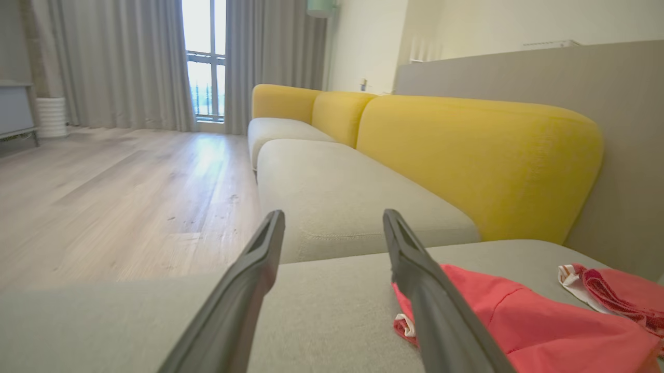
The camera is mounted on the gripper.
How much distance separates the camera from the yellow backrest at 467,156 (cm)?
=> 83.0 centimetres.
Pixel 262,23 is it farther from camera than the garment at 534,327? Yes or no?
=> Yes.
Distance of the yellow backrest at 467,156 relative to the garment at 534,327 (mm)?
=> Straight line: 709 millimetres.
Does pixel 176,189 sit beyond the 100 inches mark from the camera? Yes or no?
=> No.
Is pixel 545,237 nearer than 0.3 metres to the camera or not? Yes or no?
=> No.
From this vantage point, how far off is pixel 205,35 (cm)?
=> I'd say 296.8 centimetres.
